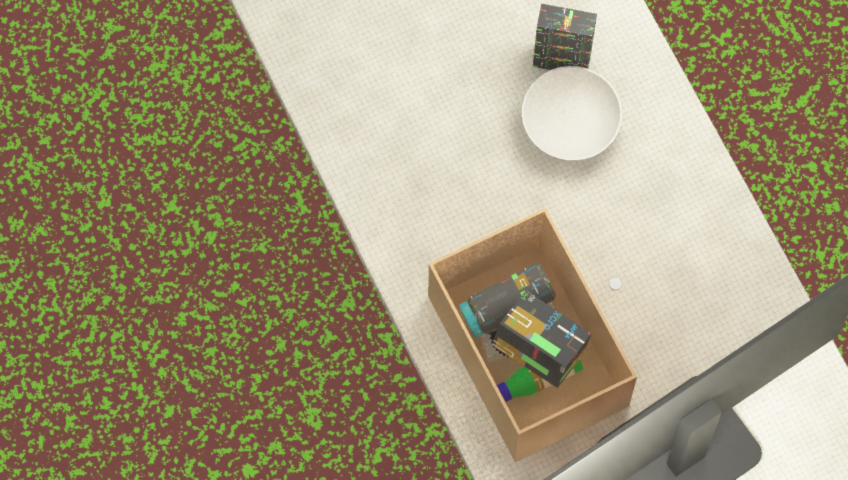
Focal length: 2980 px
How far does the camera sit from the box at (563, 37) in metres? 4.67
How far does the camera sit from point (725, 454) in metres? 4.60
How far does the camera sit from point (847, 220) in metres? 5.73
